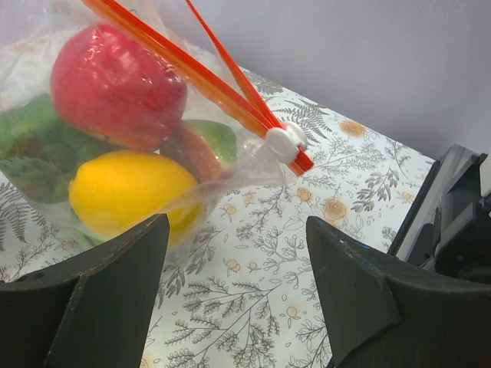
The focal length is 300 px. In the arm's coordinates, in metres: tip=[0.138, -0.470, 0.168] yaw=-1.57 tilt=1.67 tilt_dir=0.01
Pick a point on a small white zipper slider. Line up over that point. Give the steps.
Small white zipper slider: pixel (282, 143)
Spot straight below the gripper: (215, 329)
Gap right in the picture ≈ 0.014 m
Gap up in the picture ≈ 0.013 m
Picture right, in the arm's axes = (cos(yaw), sin(yaw)) = (cos(-1.57), sin(-1.57)) = (0.001, -1.000)
Picture up, in the arm's axes = (-sin(yaw), cos(yaw)) = (1.000, 0.001)
Move = gap right * picture right + gap up * picture up = 0.014 * (0.001, -1.000) + 0.013 * (1.000, 0.001) = (0.013, -0.014) m
Goal = tip + move = (0.138, -0.470) + (0.013, -0.014) = (0.151, -0.484) m
Length of the move = sqrt(0.013^2 + (-0.014)^2) = 0.019 m
Lined up before moving (within 0.02 m)? 0.019 < 0.02, so yes
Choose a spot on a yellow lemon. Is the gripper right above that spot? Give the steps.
Yellow lemon: pixel (130, 195)
Spot straight below the gripper: (215, 329)
Gap right in the picture ≈ -0.063 m
Gap up in the picture ≈ 0.034 m
Picture right, in the arm's axes = (cos(yaw), sin(yaw)) = (cos(-1.57), sin(-1.57)) = (0.001, -1.000)
Picture up, in the arm's axes = (-sin(yaw), cos(yaw)) = (1.000, 0.001)
Move = gap right * picture right + gap up * picture up = -0.063 * (0.001, -1.000) + 0.034 * (1.000, 0.001) = (0.034, 0.063) m
Goal = tip + move = (0.138, -0.470) + (0.034, 0.063) = (0.172, -0.407) m
Length of the move = sqrt(0.034^2 + 0.063^2) = 0.072 m
Lined up (within 0.02 m)? 0.072 >= 0.02, so no
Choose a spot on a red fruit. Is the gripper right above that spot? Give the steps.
Red fruit: pixel (115, 84)
Spot straight below the gripper: (215, 329)
Gap right in the picture ≈ -0.077 m
Gap up in the picture ≈ 0.073 m
Picture right, in the arm's axes = (cos(yaw), sin(yaw)) = (cos(-1.57), sin(-1.57)) = (0.001, -1.000)
Picture up, in the arm's axes = (-sin(yaw), cos(yaw)) = (1.000, 0.001)
Move = gap right * picture right + gap up * picture up = -0.077 * (0.001, -1.000) + 0.073 * (1.000, 0.001) = (0.073, 0.077) m
Goal = tip + move = (0.138, -0.470) + (0.073, 0.077) = (0.211, -0.393) m
Length of the move = sqrt(0.073^2 + 0.077^2) = 0.106 m
Lined up (within 0.02 m)? 0.106 >= 0.02, so no
